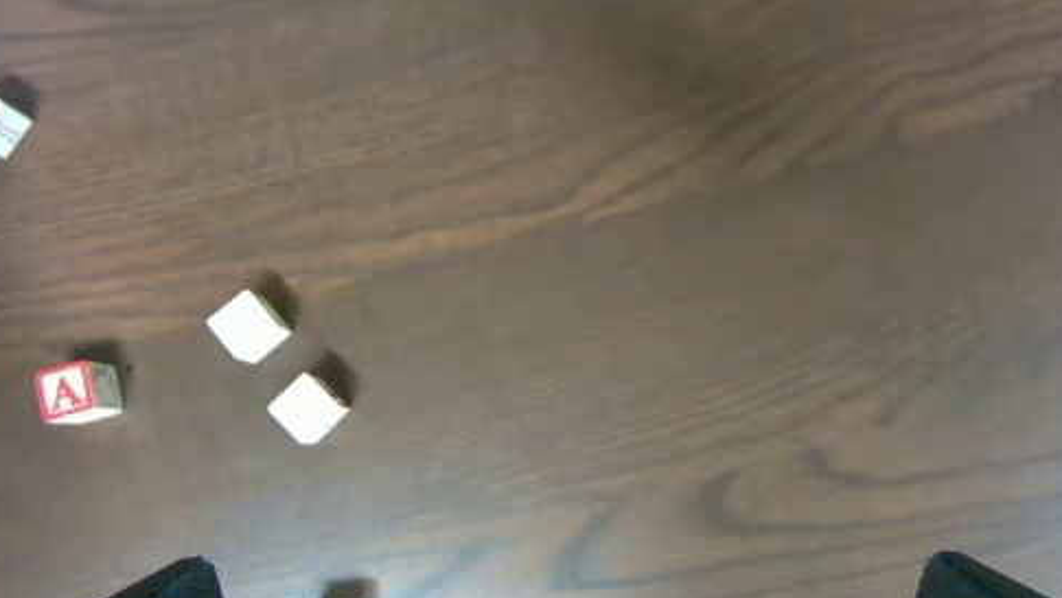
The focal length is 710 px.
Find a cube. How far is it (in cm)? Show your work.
Location: (75, 386)
Edge pixels: (72, 362), (85, 424)
Span in pixels = √((85 - 72)² + (424 - 362)²) = 63 px
True span ≈ 3.8 cm
Depth = focal length × true span / span in pixels = 710 × 3.8 / 63 = 42.8 cm
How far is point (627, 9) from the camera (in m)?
0.485
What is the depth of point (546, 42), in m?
0.480
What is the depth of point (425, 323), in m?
0.453
